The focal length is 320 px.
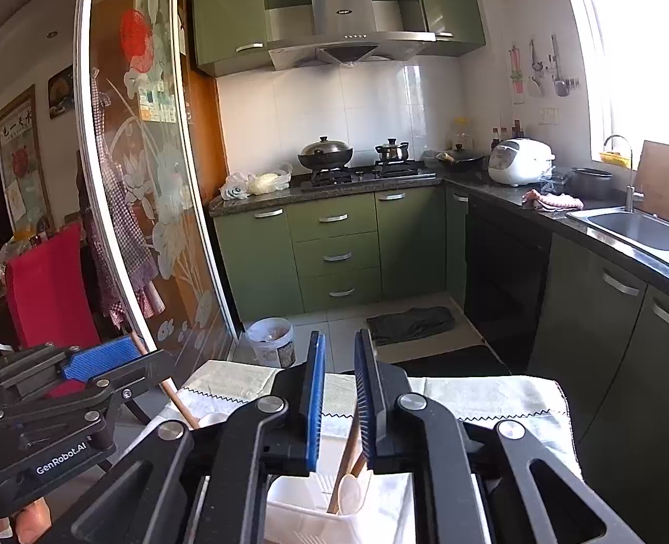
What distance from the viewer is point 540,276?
36.11 inches

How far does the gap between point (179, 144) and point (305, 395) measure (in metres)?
1.539

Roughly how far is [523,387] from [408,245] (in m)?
1.414

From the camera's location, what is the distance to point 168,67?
110.8 cm

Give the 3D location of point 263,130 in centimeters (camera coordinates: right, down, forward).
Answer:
(-46.9, -93.0, 193.3)

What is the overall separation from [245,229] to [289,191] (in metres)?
0.329

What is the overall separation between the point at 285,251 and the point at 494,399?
4.727 ft

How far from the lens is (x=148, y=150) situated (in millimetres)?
993

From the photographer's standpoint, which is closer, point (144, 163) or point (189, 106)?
point (144, 163)

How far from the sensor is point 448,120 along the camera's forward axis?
199.8 cm

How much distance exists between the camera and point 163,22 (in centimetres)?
98.0

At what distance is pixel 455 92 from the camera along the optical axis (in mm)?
1922

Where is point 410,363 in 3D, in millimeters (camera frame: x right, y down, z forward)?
(366, 441, 1481)

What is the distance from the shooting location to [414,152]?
81.49 inches

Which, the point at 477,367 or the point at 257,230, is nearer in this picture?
the point at 477,367

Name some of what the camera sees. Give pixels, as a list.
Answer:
- red chair (51, 285)
- white spoon (352, 492)
- glass sliding door (140, 181)

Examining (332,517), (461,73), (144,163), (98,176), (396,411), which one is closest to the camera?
(396,411)

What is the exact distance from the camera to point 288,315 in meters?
1.877
